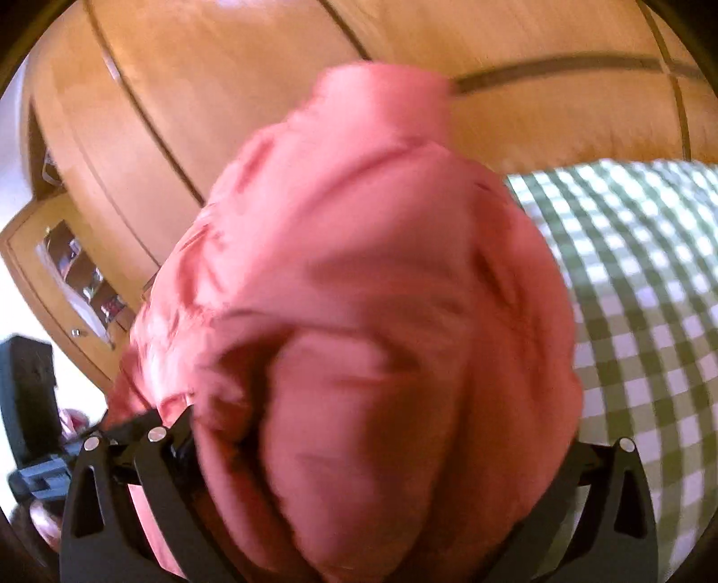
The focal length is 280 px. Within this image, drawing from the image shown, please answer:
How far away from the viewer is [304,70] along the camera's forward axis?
0.249 meters

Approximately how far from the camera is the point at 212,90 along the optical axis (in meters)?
0.281

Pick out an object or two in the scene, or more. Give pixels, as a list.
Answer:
- small glazed wooden cabinet (76, 278)
- wooden wardrobe (188, 90)
